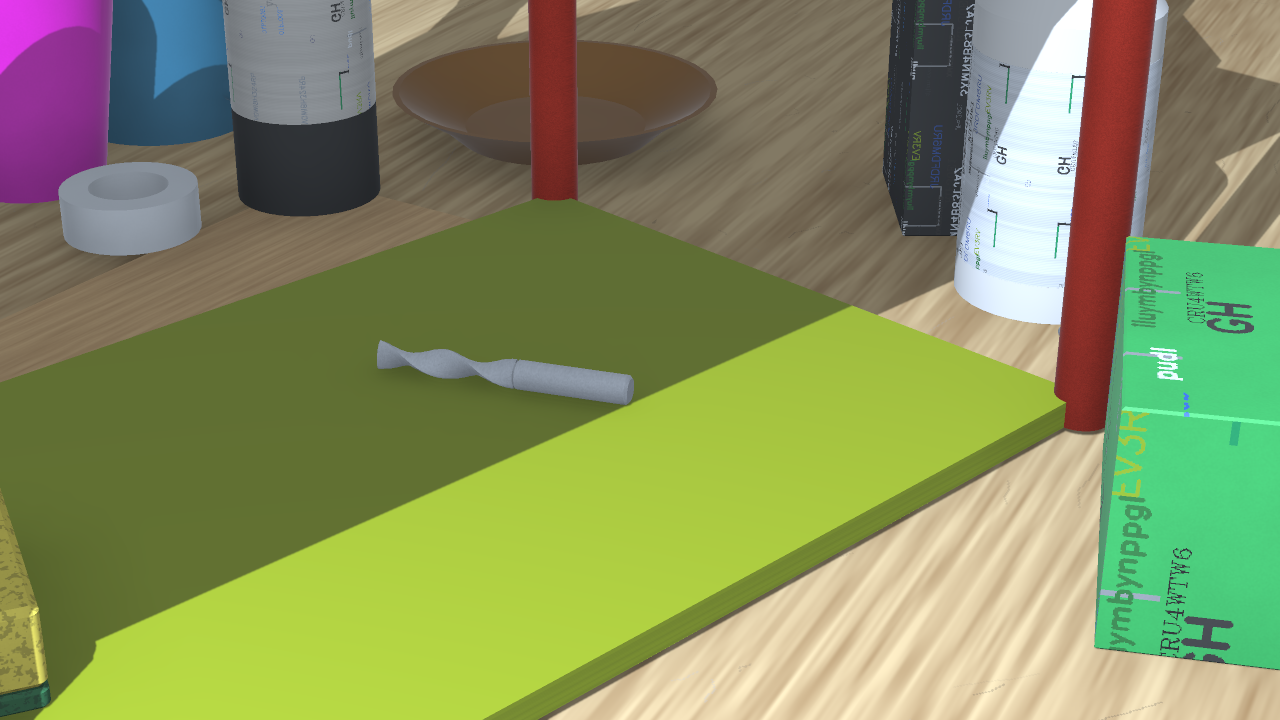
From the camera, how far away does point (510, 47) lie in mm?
1029

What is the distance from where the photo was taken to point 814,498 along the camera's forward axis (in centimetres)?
64.7

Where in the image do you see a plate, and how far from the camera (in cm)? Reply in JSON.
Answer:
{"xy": [604, 97], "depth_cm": 101.1}

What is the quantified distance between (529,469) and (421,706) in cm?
13.0

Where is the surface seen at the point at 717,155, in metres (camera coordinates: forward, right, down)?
(0.953, 0.035, -0.092)

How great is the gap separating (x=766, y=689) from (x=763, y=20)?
63.1 centimetres

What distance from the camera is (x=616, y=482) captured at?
0.655m

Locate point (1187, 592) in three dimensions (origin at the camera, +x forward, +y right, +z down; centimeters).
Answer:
(58.0, 15.0, 6.4)

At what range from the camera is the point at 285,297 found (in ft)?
2.560

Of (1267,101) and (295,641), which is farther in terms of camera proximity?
(1267,101)

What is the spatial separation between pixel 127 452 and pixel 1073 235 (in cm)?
31.0

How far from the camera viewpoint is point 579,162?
938mm

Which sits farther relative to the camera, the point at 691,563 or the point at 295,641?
the point at 691,563

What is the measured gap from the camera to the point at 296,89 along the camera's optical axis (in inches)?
33.60

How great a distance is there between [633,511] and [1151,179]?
15.28 inches

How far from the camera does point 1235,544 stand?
0.571m

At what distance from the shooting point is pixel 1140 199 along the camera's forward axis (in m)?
0.785

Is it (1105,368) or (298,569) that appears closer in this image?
(298,569)
